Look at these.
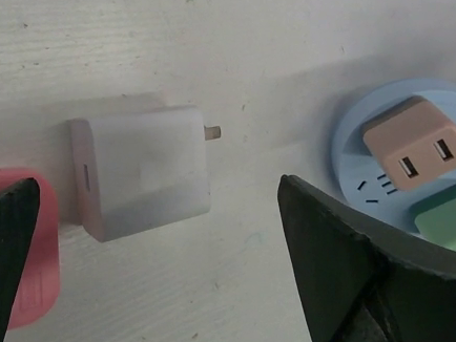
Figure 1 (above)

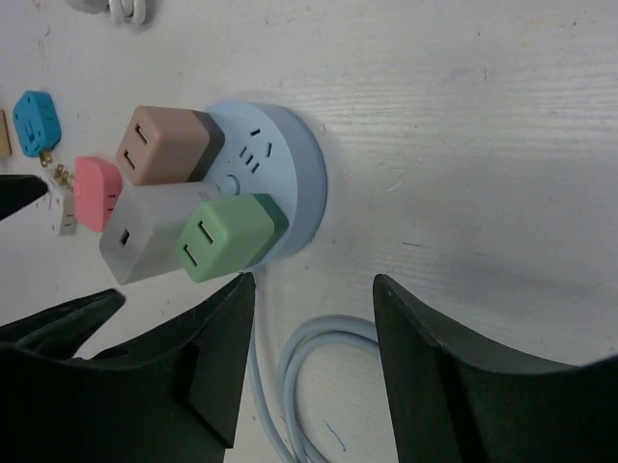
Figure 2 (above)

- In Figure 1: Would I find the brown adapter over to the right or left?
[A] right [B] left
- [A] right
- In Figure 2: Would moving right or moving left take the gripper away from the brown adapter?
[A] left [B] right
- [B] right
